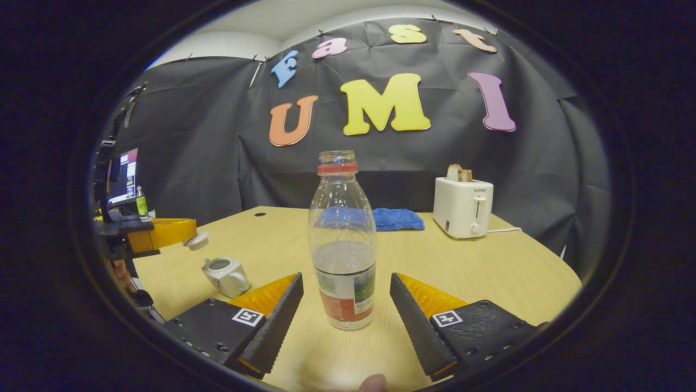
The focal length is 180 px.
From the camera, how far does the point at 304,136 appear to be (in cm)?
79.6

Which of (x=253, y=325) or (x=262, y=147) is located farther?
(x=262, y=147)

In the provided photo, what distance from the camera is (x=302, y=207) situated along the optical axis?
0.90m

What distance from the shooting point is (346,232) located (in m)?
0.14

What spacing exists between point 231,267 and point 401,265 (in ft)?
1.00

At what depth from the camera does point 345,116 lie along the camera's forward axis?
2.274ft

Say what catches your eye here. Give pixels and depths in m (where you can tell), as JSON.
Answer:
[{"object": "toaster", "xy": [463, 207], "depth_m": 0.379}, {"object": "bench", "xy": [479, 272], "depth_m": 0.250}, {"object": "water bottle", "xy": [341, 240]}, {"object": "teapot", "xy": [225, 275], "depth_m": 0.209}]

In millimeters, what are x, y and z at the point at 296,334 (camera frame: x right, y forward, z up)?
(-62, 172, -176)

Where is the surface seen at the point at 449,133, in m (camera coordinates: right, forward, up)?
(0.388, 0.523, 0.335)

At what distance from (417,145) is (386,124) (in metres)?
0.16

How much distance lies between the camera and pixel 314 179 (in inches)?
32.46

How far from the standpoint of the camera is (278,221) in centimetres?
65.9

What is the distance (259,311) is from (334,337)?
0.14m

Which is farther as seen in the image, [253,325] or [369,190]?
[369,190]

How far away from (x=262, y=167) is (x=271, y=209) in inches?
11.19

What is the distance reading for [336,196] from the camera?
0.456ft

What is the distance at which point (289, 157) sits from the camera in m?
0.84

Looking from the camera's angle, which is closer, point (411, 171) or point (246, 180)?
point (411, 171)
